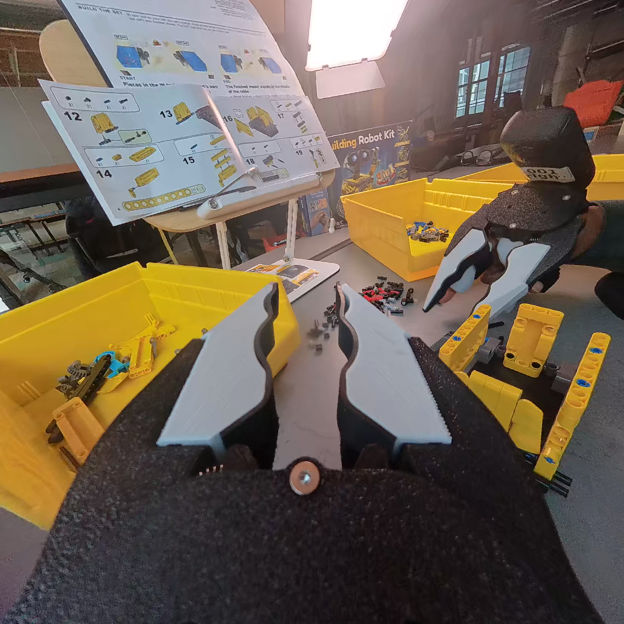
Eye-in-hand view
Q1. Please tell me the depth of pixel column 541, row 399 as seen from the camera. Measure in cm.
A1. 18.3cm

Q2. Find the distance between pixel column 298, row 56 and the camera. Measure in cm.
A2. 58.2cm

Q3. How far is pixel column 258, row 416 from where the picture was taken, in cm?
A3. 6.9cm

